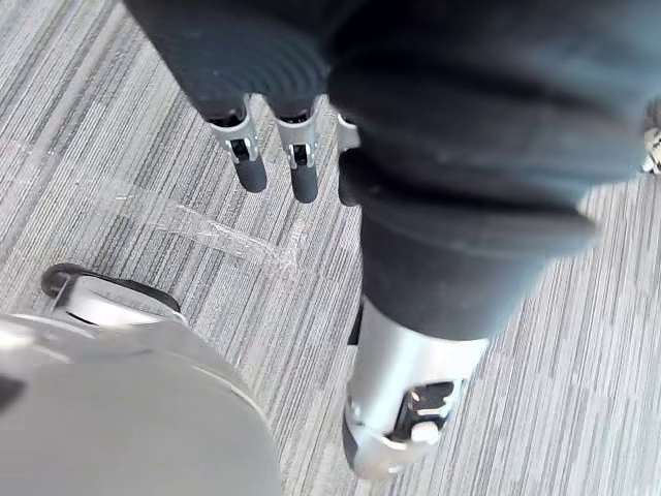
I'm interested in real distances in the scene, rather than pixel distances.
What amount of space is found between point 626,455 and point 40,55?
6.976ft

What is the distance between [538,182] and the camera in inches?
1.96

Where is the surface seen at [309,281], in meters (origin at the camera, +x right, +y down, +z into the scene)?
(-0.065, 0.053, 0.657)

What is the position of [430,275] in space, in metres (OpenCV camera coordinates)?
(0.019, 0.004, 0.067)

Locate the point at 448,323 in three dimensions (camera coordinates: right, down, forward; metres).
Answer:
(0.026, 0.016, 0.075)

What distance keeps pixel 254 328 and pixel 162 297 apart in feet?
0.553

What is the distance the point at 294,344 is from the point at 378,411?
518 mm

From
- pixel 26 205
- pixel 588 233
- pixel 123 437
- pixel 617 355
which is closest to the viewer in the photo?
pixel 588 233

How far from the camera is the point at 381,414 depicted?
0.144 meters

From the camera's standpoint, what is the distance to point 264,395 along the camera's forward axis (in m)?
0.606

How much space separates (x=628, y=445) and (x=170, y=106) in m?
1.936

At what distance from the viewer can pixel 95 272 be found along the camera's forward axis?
0.514 m

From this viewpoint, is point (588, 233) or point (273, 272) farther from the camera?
point (273, 272)

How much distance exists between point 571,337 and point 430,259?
4.296ft

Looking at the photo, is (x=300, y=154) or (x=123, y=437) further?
(x=123, y=437)

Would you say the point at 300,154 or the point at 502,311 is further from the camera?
the point at 300,154

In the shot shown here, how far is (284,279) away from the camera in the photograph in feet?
2.076

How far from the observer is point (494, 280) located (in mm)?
64

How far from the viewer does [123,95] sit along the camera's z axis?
0.538 meters

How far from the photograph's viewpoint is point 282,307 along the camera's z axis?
62.9 centimetres

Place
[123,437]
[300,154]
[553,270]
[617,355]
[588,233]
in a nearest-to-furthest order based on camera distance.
[588,233]
[300,154]
[123,437]
[553,270]
[617,355]

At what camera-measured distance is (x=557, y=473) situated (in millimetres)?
1027

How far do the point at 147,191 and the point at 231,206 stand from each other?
0.460ft
